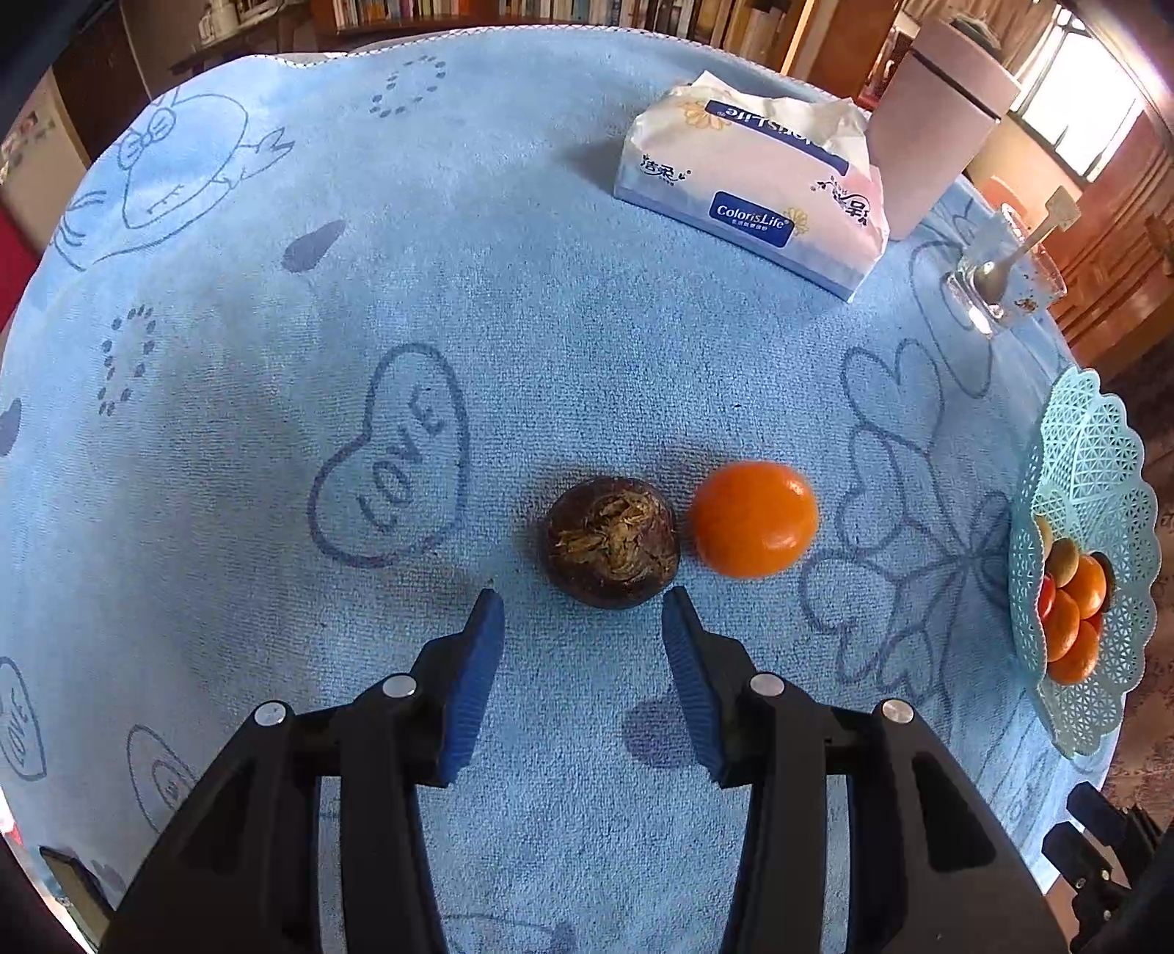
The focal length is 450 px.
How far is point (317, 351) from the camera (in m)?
0.150
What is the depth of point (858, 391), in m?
0.167
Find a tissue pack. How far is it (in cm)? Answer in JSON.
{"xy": [776, 177], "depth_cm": 14.6}
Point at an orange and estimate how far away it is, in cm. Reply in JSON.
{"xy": [756, 511], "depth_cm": 12.2}
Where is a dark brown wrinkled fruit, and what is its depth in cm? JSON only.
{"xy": [609, 544], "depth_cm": 12.0}
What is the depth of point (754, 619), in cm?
14.1
